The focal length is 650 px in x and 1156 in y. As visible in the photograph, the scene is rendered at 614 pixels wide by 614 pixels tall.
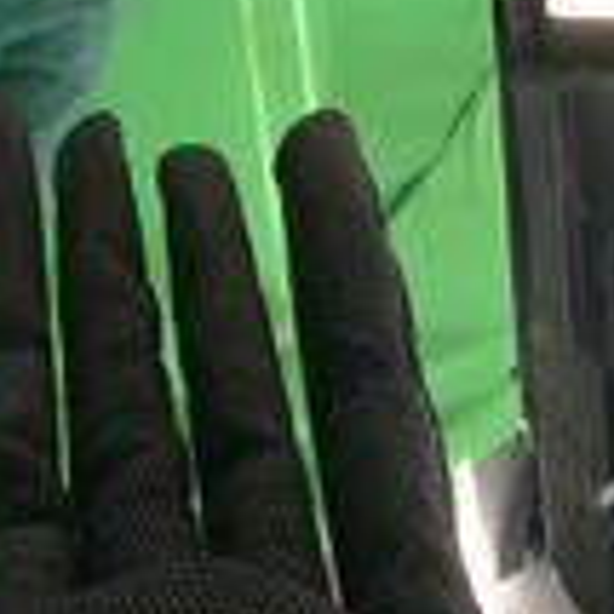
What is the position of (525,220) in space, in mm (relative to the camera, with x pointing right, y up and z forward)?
(855, 196, 2722)

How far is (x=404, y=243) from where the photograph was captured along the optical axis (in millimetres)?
1426

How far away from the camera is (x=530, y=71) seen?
2.601 m

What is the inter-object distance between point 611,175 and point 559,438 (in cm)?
75.4

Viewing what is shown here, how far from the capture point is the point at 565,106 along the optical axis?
245.2 cm

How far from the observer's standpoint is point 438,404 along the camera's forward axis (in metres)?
1.482

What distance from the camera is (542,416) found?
9.490 feet

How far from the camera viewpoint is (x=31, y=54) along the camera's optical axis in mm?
749

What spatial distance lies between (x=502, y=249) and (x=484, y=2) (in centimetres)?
29.9

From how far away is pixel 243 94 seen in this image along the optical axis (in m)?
1.366

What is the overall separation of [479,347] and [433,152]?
0.266 meters

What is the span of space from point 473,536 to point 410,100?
1920 mm

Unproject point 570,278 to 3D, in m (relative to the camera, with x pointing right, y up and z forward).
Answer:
(0.951, 0.062, 2.521)

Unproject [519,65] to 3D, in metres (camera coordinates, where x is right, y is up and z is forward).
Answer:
(0.819, 0.535, 2.661)

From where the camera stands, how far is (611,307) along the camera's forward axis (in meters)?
2.350

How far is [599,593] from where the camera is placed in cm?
272.5
